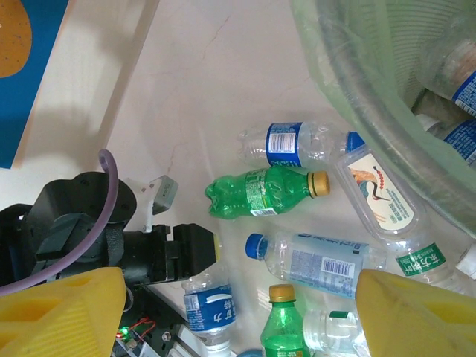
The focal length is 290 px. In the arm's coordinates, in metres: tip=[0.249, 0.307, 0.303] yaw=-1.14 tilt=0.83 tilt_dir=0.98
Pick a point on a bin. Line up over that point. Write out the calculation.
Bin: at (357, 74)
Where the gripper would land: (355, 255)
Offset right in the image ~ 0.039 m
Offset up in the image ~ 0.067 m
Image right, in the arm's axes = (cos(yaw), sin(yaw)) = (cos(-1.14), sin(-1.14)) = (0.418, -0.909)
Image up, in the arm's axes = (-sin(yaw), cos(yaw)) = (0.909, 0.418)
Move = offset right * image right + offset up * image up = 0.039 * (0.418, -0.909) + 0.067 * (0.909, 0.418) = (0.077, -0.007) m
New position = tip + move = (0.249, 0.307) + (0.077, -0.007) = (0.326, 0.300) m
Length of the move = sqrt(0.077**2 + (-0.007)**2) = 0.077 m
Lined up before the move (within 0.02 m)? 0.077 >= 0.02, so no
